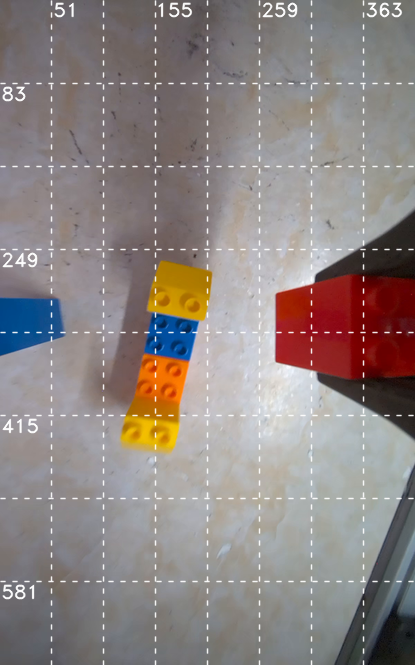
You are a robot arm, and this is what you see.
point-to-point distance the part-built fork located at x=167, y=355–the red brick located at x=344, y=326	0.123 meters
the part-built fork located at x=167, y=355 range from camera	0.170 meters
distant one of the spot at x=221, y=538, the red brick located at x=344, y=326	the spot at x=221, y=538
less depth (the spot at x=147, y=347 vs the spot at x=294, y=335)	the spot at x=294, y=335
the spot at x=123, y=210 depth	0.194 meters
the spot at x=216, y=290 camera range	0.206 meters
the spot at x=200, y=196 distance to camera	0.197 meters
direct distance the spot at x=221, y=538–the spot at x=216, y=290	0.246 meters
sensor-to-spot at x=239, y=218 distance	0.201 meters
